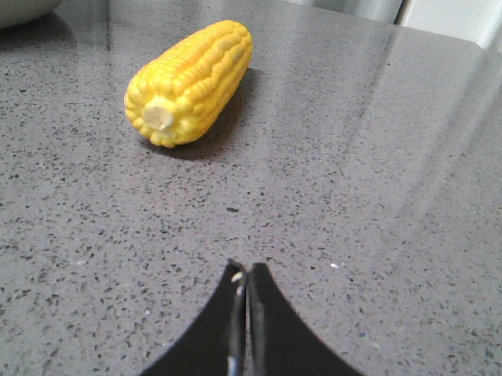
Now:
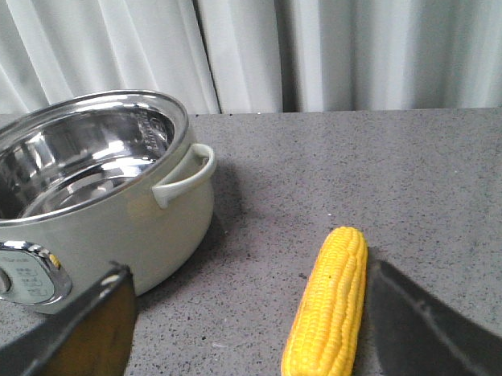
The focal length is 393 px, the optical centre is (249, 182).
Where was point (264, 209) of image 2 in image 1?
[139, 24]
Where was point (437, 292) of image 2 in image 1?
[316, 104]
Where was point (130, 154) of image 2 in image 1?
out of view
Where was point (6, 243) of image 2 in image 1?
out of view
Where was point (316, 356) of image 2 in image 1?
[176, 69]
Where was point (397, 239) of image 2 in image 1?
[282, 69]
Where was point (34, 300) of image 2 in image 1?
out of view
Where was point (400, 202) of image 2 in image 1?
[290, 50]
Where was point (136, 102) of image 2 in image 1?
out of view
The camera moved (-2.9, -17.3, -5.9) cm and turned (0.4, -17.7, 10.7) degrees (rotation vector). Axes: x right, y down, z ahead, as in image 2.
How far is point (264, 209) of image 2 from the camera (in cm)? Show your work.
In image 1: (139, 24)
Lens distortion: small
With the camera's turn undone = (139, 24) rotated by (-0.4, 17.7, -10.7) degrees = (237, 45)
Parallax in y = 45 − 209 = -164 px
Pixels from centre = 45 − 182 = -137 px
Depth = (focal length × move down − pixels from centre × move ahead) / parallax = (393 × (-17.3) − (-137) × (-5.9)) / (-164) = (-6798.9 − 808.3) / (-164) = -7607.2 / (-164) = 46.4 cm
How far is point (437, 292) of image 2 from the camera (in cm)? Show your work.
In image 1: (316, 104)
Lens distortion: small
With the camera's turn undone = (316, 104) rotated by (-0.4, 17.7, -10.7) degrees = (433, 75)
Parallax in y = 75 − 292 = -217 px
Pixels from centre = 75 − 182 = -107 px
Depth = (focal length × move down − pixels from centre × move ahead) / parallax = (393 × (-17.3) − (-107) × (-5.9)) / (-217) = (-6798.9 − 631.3) / (-217) = -7430.2 / (-217) = 34.2 cm
